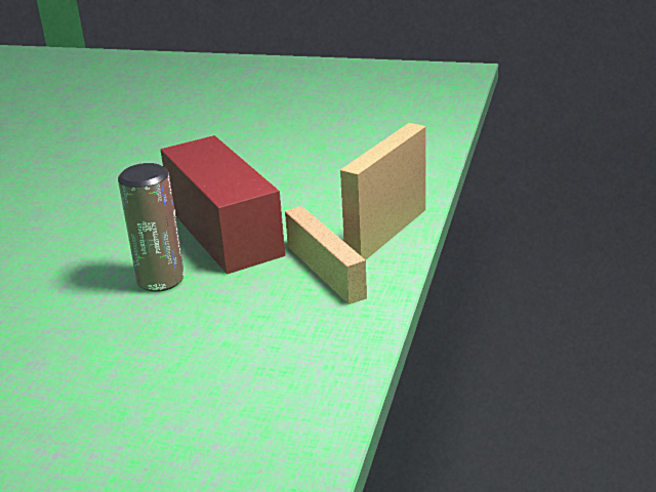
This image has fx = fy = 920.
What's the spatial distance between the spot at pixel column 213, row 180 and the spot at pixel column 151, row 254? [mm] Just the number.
121

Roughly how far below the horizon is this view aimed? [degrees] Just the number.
30

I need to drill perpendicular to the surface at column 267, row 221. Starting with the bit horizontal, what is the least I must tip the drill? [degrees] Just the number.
0

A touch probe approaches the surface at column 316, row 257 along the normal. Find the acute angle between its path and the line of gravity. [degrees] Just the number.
90

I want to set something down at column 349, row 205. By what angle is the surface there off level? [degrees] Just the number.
90

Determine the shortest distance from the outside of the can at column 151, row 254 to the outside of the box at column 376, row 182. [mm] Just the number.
181

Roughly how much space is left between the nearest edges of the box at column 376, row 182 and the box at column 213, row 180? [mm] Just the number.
69

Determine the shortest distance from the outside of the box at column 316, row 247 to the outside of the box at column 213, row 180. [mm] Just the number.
12

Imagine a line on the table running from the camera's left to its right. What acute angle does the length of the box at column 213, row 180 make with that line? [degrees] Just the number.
62

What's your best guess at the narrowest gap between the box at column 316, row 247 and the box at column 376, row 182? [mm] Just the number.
20

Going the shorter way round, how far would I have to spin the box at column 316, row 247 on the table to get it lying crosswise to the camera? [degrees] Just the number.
62

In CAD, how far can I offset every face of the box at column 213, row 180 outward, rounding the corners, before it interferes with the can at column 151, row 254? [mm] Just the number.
41

